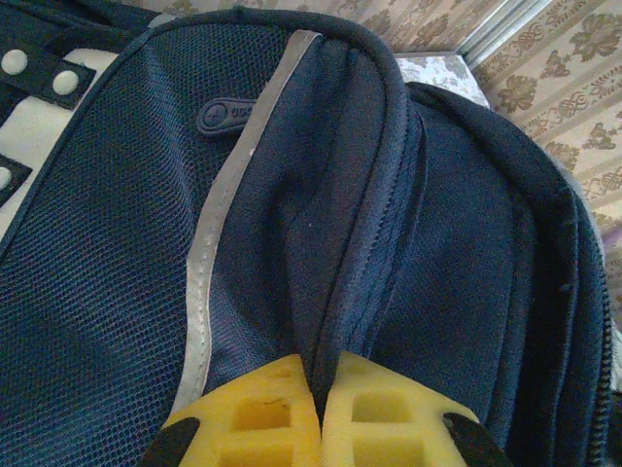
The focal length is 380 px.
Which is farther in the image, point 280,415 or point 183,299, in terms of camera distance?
point 183,299

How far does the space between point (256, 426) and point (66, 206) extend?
0.10m

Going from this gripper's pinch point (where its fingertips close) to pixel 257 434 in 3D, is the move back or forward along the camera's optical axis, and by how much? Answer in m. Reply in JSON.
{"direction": "back", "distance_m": 0.034}

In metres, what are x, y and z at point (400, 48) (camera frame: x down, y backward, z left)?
(-0.305, -0.617, -0.142)

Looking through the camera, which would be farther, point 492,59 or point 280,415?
point 492,59

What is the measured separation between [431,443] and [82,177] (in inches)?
4.94

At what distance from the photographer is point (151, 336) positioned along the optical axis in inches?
4.27

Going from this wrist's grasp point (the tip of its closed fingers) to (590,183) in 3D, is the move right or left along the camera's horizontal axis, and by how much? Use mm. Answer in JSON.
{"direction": "right", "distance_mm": 468}

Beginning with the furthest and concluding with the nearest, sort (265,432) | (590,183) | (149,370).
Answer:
(590,183), (149,370), (265,432)

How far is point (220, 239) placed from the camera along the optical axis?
0.11 metres

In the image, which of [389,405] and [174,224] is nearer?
[389,405]

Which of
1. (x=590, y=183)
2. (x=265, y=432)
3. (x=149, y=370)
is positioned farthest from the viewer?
(x=590, y=183)

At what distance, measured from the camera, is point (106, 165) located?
123mm

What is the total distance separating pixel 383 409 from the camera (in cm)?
7.2

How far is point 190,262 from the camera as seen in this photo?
11.3cm

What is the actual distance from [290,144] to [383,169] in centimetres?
3.9

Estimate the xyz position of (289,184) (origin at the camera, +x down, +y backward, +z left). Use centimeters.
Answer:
(-1.5, -11.2, 0.7)

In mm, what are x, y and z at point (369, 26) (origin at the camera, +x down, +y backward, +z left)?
(-287, -521, -77)

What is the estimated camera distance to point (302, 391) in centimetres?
7.2

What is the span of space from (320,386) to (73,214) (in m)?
0.10

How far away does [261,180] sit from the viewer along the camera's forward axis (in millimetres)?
112

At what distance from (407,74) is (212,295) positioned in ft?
1.85

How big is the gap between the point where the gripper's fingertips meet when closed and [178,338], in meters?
0.04

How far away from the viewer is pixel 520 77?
67.9 cm

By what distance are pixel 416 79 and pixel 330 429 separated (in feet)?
2.01

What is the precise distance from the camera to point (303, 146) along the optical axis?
0.11 m

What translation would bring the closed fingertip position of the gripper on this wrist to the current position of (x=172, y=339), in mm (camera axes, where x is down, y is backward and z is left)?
(-4, -15, 43)
